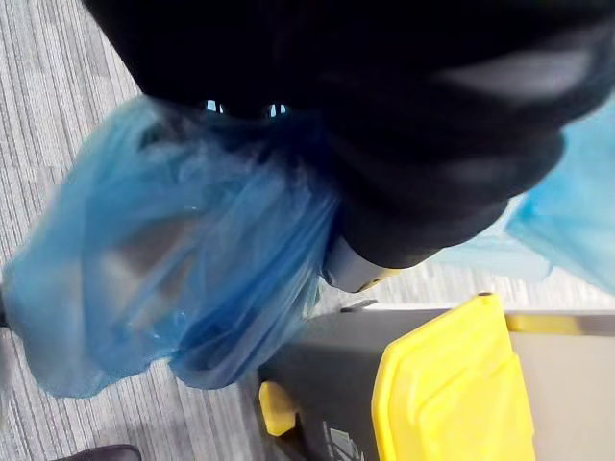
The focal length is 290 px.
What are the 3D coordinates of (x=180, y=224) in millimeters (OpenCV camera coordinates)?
(-36, -4, 78)

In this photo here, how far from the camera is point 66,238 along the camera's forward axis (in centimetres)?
7.7

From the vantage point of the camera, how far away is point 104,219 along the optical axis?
3.00 inches

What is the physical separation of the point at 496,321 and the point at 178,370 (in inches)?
19.62

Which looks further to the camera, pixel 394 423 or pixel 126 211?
pixel 394 423

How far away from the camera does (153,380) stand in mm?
569

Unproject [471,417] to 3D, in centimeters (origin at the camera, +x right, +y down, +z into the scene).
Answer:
(20.7, 23.6, 38.5)

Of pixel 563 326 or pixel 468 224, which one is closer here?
pixel 468 224

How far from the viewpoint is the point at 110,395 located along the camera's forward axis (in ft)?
1.75

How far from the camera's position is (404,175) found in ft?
0.23

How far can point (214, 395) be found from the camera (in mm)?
621

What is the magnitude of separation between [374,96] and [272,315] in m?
0.07

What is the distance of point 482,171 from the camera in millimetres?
65

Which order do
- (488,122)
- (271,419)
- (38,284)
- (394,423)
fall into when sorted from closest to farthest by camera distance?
(488,122) < (38,284) < (394,423) < (271,419)

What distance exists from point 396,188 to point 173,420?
2.282ft

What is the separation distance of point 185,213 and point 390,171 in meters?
0.05

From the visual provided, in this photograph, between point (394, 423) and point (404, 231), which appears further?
point (394, 423)

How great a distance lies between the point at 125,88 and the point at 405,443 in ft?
2.70

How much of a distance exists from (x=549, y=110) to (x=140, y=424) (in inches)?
28.49

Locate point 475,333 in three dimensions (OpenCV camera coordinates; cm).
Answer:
(23.0, 13.6, 41.8)

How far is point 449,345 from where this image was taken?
0.38 meters

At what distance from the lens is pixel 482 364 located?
0.42 m

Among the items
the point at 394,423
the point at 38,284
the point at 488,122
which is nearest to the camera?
the point at 488,122
